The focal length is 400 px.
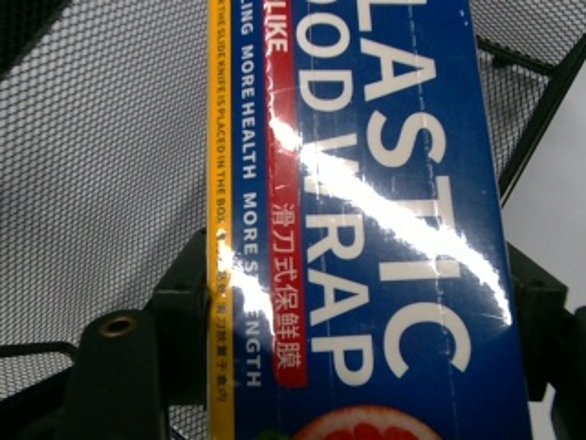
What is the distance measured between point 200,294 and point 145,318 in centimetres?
1.1

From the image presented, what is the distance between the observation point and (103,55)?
0.313m

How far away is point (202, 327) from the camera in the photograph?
0.077 metres

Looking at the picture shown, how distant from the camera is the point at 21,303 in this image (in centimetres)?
27.5

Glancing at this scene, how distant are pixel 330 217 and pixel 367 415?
0.038 meters

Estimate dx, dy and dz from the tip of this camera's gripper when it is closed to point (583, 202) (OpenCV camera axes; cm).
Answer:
(15.1, -1.6, 10.5)

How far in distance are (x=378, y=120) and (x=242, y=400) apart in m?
0.062

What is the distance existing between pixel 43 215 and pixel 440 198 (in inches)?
11.60

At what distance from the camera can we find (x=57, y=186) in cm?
29.4

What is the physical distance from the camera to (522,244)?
218 mm

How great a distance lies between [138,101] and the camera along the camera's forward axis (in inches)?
11.77

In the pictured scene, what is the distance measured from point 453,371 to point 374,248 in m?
0.027

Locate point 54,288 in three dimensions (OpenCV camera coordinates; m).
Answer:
(-0.161, 0.046, 0.273)

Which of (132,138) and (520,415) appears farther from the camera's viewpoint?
(132,138)

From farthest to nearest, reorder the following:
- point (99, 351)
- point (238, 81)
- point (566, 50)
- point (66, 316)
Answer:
point (66, 316), point (566, 50), point (238, 81), point (99, 351)

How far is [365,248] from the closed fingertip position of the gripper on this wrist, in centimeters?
3.3

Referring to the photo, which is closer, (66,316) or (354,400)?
(354,400)

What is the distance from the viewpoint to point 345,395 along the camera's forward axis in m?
0.074

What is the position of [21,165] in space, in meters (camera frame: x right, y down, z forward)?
(-0.202, -0.040, 0.301)

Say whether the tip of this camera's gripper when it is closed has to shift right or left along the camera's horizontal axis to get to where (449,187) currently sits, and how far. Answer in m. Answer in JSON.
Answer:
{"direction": "right", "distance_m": 0.019}

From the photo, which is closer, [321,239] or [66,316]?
[321,239]

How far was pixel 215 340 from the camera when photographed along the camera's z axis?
7.9 cm

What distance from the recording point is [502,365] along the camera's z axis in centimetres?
7.3

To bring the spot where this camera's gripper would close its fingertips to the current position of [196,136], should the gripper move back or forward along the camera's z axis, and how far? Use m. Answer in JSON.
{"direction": "forward", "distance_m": 0.169}

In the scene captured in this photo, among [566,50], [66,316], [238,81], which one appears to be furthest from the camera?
[66,316]

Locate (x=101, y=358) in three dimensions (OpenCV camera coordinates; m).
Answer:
(-0.031, 0.022, 0.064)

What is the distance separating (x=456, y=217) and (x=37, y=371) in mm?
282
